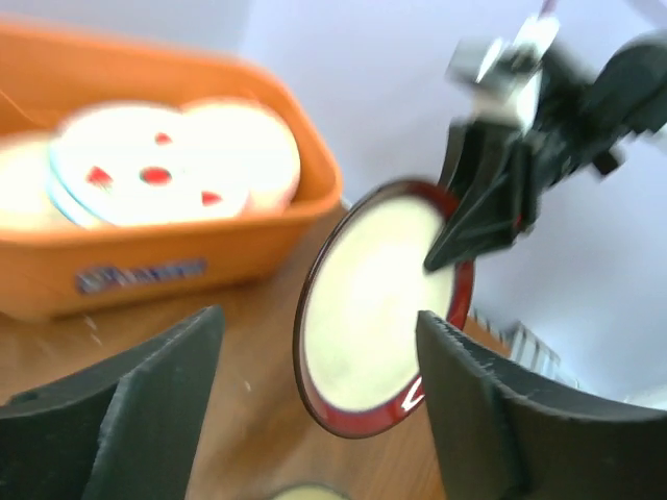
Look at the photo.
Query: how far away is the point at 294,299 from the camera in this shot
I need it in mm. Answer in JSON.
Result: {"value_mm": 563}
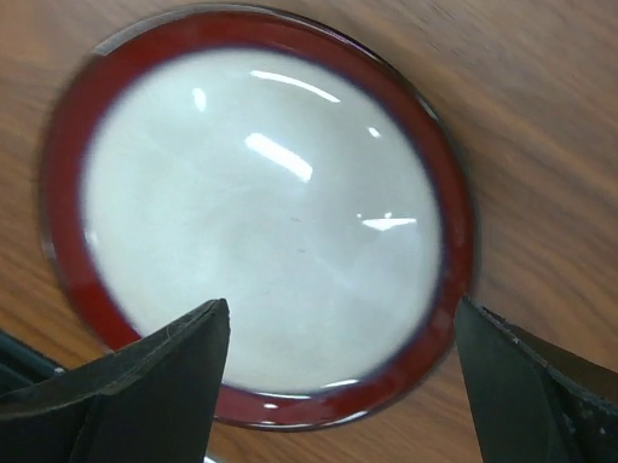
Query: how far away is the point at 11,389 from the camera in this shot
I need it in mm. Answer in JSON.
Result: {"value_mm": 292}
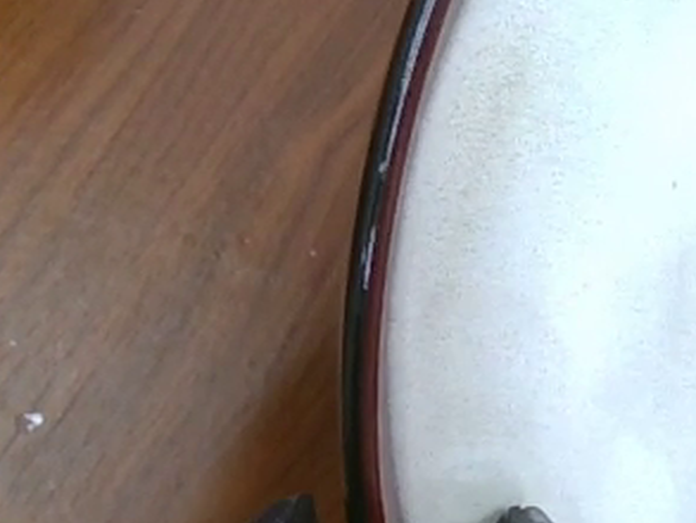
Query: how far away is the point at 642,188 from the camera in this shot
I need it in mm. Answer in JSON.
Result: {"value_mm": 158}
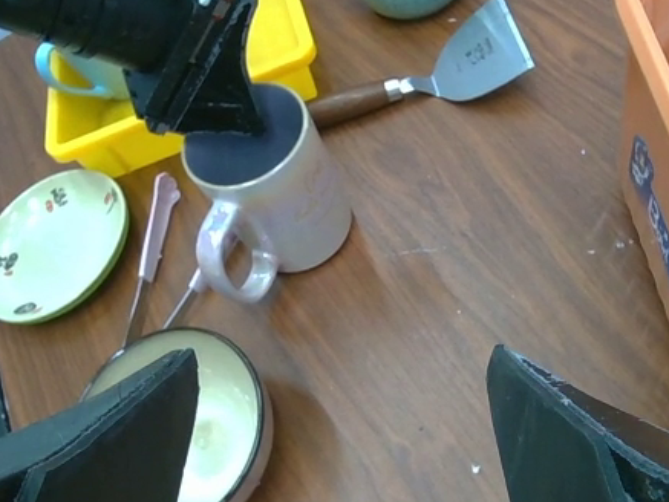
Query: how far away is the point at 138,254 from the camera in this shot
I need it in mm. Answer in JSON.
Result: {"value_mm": 515}
